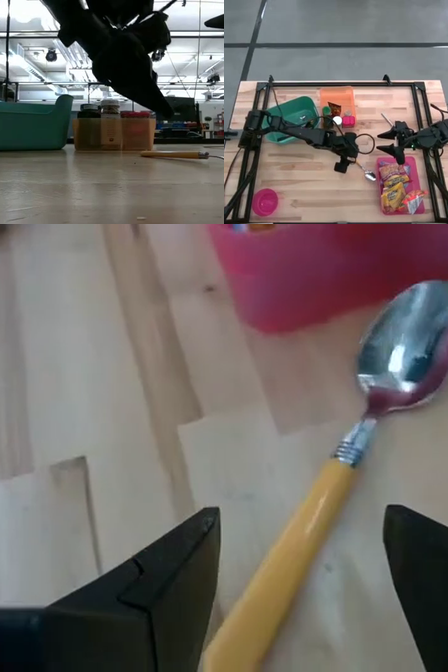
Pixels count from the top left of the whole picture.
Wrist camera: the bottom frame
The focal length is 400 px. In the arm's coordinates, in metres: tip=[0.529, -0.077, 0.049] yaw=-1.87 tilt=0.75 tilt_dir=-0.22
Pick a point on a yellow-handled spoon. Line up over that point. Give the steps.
Yellow-handled spoon: at (362, 448)
Going straight down, the gripper lands at: (302, 552)
Gap right in the image ≈ 0.028 m
Gap up in the image ≈ 0.044 m
Image right, in the arm's axes = (cos(yaw), sin(yaw)) = (cos(-1.87), sin(-1.87)) = (-0.295, -0.956)
Image up, in the arm's axes = (-sin(yaw), cos(yaw)) = (0.956, -0.295)
Move = gap right · image right + gap up · image up = 0.028 · (-0.295, -0.956) + 0.044 · (0.956, -0.295) = (0.034, -0.040) m
Goal = tip + move = (0.529, -0.077) + (0.034, -0.040) = (0.563, -0.117) m
Distance to move = √(0.034² + (-0.040)²) = 0.052 m
Lined up already (within 0.02 m)? 0.052 ≥ 0.02, so no
